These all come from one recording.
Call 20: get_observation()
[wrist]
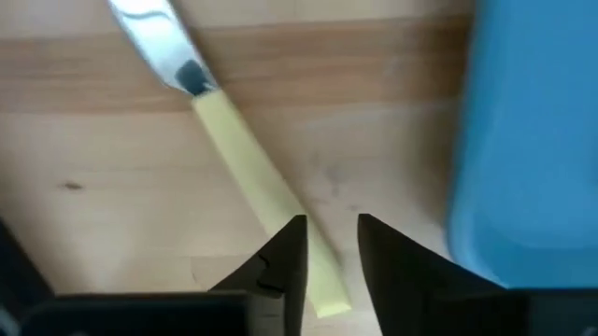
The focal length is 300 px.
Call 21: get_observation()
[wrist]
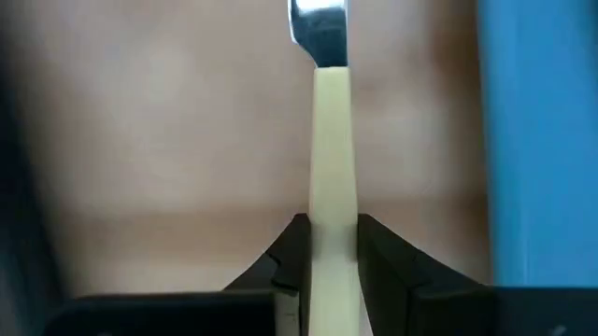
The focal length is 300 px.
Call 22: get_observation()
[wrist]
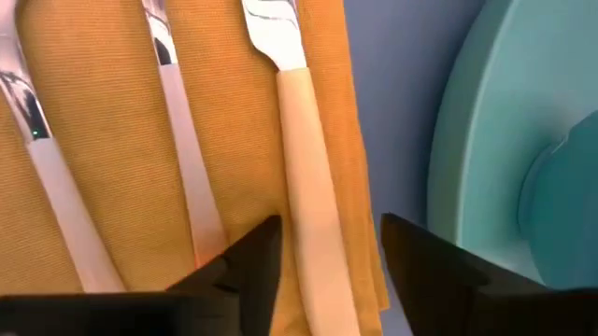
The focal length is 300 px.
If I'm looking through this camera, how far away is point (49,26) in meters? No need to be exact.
about 0.07 m

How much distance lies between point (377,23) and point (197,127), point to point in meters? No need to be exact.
about 0.08 m

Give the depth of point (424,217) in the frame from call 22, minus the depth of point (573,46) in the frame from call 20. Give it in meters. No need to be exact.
0.06 m

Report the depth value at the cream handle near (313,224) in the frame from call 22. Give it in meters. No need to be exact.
about 0.10 m

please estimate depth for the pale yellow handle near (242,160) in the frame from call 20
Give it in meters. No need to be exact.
about 0.11 m

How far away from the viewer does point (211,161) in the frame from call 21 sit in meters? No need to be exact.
about 0.12 m

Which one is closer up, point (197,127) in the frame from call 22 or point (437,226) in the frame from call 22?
point (197,127) in the frame from call 22

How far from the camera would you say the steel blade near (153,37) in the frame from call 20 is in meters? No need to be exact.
about 0.09 m

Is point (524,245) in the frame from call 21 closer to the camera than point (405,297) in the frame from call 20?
no

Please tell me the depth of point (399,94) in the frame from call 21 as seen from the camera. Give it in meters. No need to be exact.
about 0.11 m

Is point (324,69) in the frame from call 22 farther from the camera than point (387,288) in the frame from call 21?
yes

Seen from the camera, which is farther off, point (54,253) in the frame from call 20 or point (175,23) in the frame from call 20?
point (54,253) in the frame from call 20

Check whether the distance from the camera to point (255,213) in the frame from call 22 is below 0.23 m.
yes

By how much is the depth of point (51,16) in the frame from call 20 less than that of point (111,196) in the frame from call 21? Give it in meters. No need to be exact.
0.04 m

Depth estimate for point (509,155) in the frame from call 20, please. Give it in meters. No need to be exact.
about 0.11 m

